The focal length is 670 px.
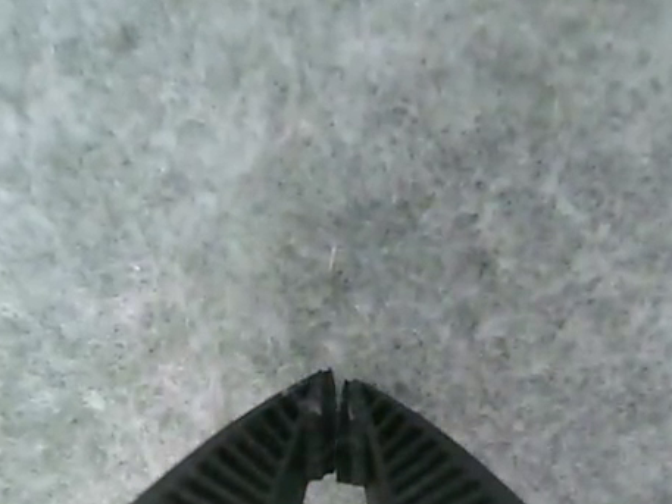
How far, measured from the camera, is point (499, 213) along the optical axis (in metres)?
0.122

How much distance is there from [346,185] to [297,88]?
20 millimetres

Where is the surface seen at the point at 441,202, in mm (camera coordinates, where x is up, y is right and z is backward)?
(9, 20, -123)

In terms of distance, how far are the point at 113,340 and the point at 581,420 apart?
9.3 cm

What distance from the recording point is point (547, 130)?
4.70 inches

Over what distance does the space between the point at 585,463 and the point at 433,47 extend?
83mm

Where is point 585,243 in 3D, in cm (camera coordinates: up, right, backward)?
(0.2, 4.6, -12.0)

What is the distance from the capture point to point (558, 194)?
120mm

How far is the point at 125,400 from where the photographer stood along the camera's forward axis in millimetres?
136

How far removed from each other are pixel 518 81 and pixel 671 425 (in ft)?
0.229

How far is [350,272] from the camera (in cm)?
12.6

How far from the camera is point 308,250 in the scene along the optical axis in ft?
0.414

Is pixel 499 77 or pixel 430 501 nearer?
pixel 430 501

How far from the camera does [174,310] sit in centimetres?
13.2

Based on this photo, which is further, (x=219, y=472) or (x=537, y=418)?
(x=537, y=418)

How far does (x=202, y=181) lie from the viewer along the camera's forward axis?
0.127 meters

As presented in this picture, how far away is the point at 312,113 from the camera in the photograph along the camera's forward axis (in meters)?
0.125

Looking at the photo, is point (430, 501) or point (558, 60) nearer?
point (430, 501)

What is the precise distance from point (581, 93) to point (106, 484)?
12.0 centimetres

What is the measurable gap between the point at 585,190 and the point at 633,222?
0.010 meters

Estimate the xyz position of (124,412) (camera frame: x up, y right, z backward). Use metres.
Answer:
(-0.032, -0.043, -0.136)
